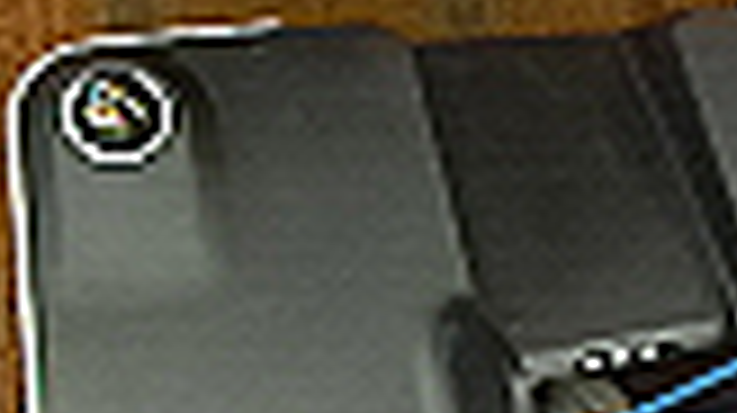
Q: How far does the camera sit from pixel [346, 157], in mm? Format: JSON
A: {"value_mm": 480}
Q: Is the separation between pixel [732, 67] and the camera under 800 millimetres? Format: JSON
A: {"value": true}
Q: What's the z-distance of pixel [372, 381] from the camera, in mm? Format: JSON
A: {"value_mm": 427}
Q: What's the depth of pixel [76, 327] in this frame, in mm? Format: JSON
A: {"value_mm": 425}
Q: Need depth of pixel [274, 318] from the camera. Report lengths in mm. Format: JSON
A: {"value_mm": 438}
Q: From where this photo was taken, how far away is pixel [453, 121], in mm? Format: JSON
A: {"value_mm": 541}
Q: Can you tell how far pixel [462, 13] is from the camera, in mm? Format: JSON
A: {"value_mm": 848}
